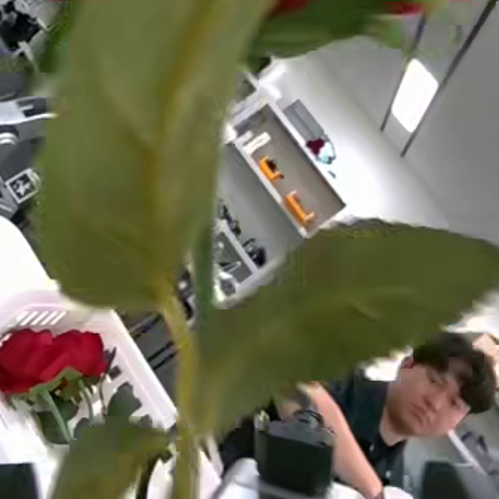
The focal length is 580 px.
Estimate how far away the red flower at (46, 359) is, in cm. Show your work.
Actual size ~ 5.4 cm
Edge pixels: (41, 331), (51, 381)
Size in pixels = sqrt((51 - 41)**2 + (381 - 331)**2) = 51 px
Distance from the camera = focal length * actual size / size in pixels = 580 * 5.4 / 51 = 61.4 cm
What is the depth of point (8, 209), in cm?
226.8
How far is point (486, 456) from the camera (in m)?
5.397
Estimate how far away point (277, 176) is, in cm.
591.2
